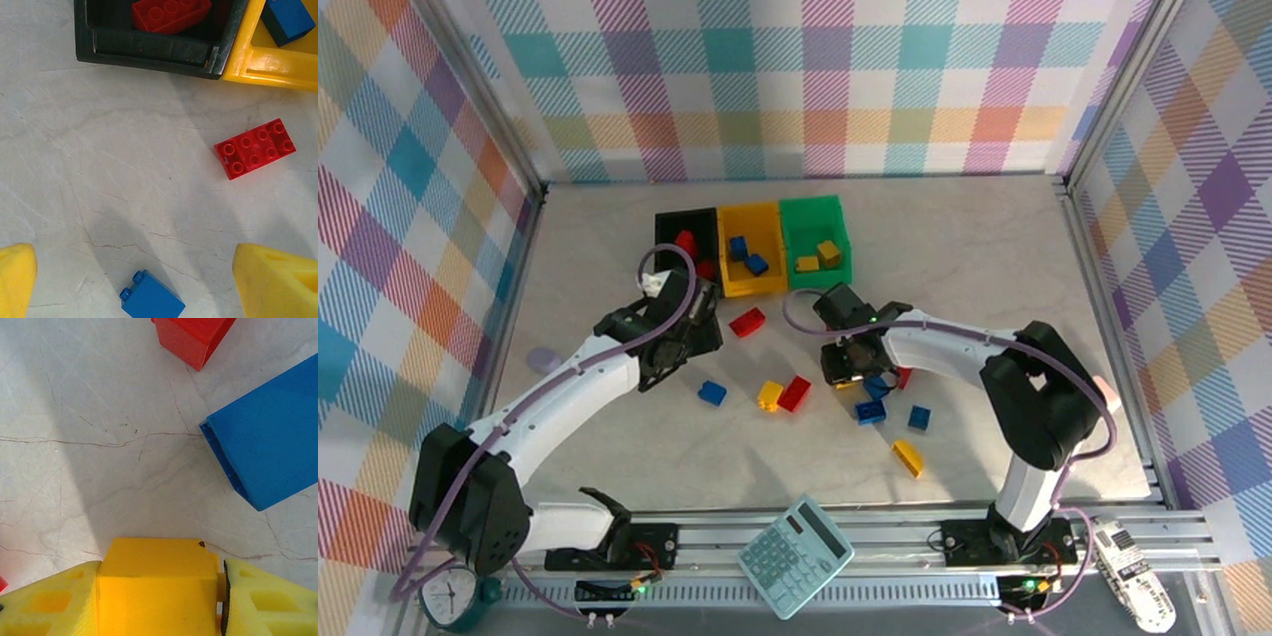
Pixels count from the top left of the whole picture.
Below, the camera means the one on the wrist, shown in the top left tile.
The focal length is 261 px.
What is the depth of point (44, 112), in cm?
23.0
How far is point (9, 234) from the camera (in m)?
0.212
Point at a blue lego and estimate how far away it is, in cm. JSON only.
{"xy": [152, 304], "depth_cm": 19.5}
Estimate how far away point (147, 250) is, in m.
0.216
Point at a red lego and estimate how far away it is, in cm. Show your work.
Position in the image: (256, 149)
Opposite edges: (247, 131), (262, 166)
Size in pixels = sqrt((262 - 247)^2 + (166 - 131)^2) = 38 px
True size: about 3.2 cm
Depth = focal length * true size / size in pixels = 261 * 3.2 / 38 = 22.0 cm
